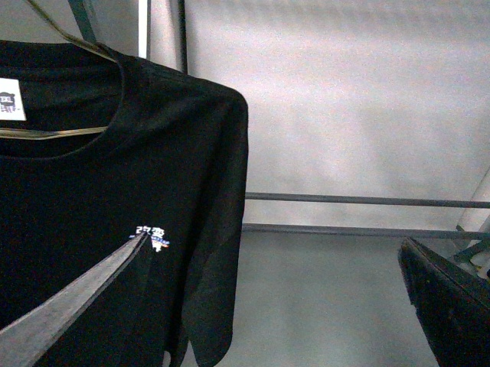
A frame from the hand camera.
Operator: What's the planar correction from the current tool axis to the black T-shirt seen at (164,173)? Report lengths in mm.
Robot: To center the black T-shirt seen at (164,173) on the tool axis, the gripper moves 88 millimeters to the left and 70 millimeters down.
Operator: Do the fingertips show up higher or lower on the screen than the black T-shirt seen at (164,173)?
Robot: In the photo, the fingertips appear lower than the black T-shirt seen at (164,173).
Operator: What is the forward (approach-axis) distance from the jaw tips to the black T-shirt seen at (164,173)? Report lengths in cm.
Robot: 18.6 centimeters from the fingertips.
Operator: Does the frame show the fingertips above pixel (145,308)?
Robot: Yes.
